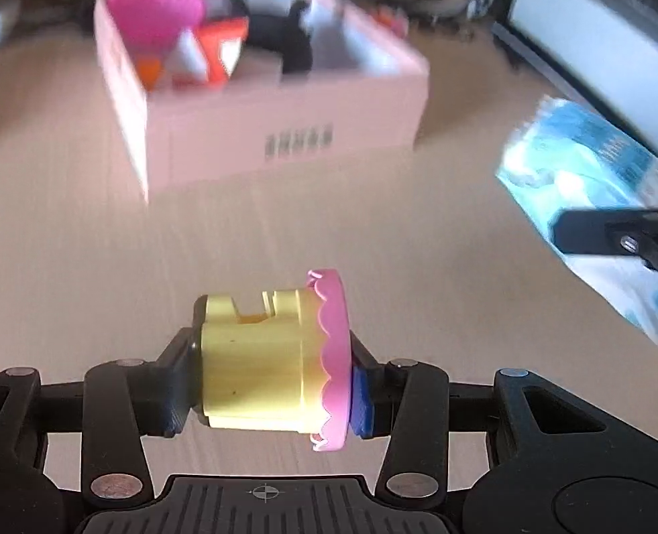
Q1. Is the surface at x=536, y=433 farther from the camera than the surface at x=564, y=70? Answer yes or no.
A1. No

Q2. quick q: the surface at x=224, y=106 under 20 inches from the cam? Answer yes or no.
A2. Yes

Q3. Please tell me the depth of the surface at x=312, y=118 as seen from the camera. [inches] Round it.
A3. 12 inches.

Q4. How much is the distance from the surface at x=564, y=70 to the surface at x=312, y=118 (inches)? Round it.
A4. Approximately 14 inches.

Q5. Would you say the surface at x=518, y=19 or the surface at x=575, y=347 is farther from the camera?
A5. The surface at x=518, y=19 sits farther back.

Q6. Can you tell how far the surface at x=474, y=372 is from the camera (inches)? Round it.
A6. Close to 10 inches.

